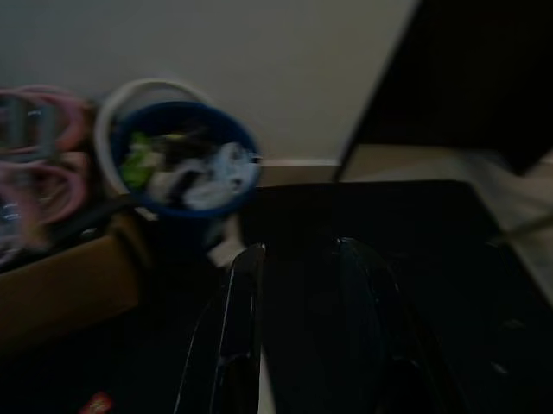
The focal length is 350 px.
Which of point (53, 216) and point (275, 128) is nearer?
point (53, 216)

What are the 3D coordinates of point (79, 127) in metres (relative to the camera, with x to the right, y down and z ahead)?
(-0.348, -0.135, 0.618)

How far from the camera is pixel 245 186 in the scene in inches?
28.06

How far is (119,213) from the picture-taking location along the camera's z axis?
58.8cm

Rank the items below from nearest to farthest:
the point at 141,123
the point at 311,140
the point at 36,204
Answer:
the point at 36,204 → the point at 141,123 → the point at 311,140

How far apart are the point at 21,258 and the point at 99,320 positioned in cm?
30.9

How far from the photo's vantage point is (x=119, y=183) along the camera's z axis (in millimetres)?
615

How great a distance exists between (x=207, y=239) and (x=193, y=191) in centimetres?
20.6

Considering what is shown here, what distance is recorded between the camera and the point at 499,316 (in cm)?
97.0

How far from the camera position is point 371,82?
2.818 ft

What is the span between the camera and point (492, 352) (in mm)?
900

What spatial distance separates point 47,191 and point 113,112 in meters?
0.183

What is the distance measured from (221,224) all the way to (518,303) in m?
0.878

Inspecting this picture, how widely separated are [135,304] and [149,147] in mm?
365

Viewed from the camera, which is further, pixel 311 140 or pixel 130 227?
pixel 311 140

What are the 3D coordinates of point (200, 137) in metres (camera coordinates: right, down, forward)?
(-0.163, -0.144, 0.764)

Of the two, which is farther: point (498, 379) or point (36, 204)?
point (498, 379)

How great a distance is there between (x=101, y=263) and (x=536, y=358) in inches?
42.19

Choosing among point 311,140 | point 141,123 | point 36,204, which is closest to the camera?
point 36,204

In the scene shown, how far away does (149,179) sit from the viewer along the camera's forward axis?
678mm

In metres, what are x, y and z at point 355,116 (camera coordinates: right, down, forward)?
(0.213, -0.235, 0.940)

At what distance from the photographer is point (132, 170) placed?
656 millimetres

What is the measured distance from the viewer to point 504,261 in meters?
1.098
